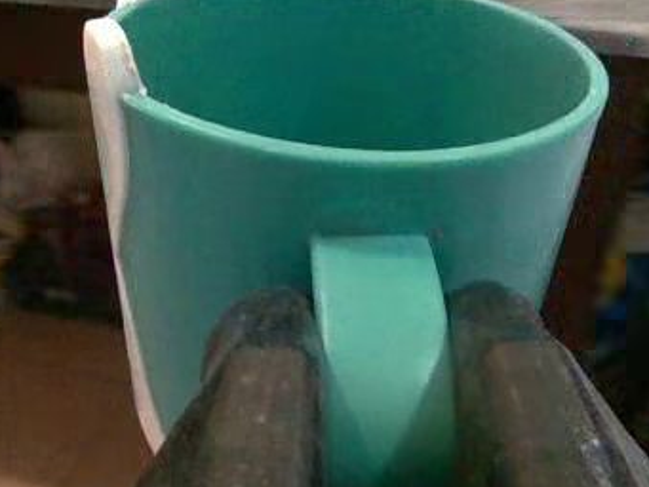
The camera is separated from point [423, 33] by one hundred fifty-three millimetres.
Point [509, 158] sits ninety-two millimetres from the camera.
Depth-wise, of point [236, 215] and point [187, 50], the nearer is point [236, 215].
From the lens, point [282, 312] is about eighty-four millimetres away.
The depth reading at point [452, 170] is eighty-nine millimetres.
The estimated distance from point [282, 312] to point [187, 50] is seventy-eight millimetres.
